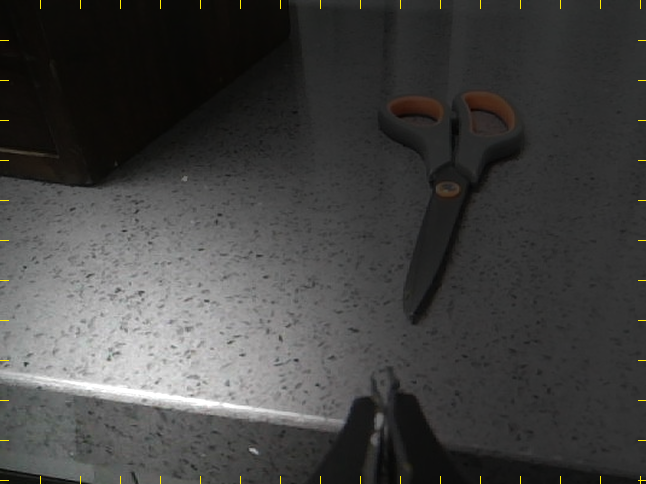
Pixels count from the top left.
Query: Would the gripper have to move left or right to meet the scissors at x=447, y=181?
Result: right
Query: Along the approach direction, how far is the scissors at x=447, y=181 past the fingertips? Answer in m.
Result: 0.170
